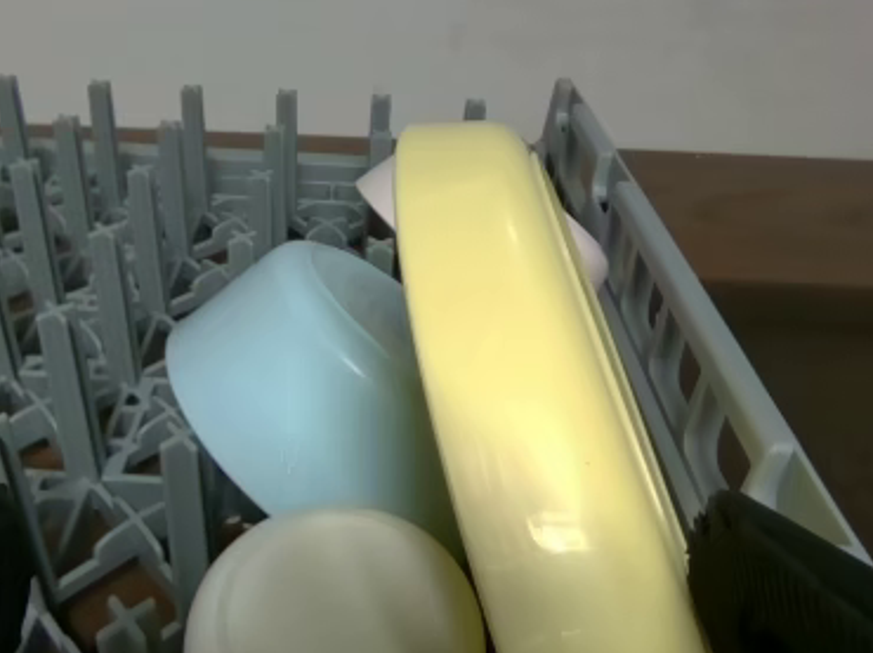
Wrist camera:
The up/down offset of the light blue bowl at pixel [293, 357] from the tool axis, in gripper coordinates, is 4.0 cm down.
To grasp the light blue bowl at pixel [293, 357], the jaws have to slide left.
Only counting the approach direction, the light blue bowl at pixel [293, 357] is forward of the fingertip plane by 9.8 cm.
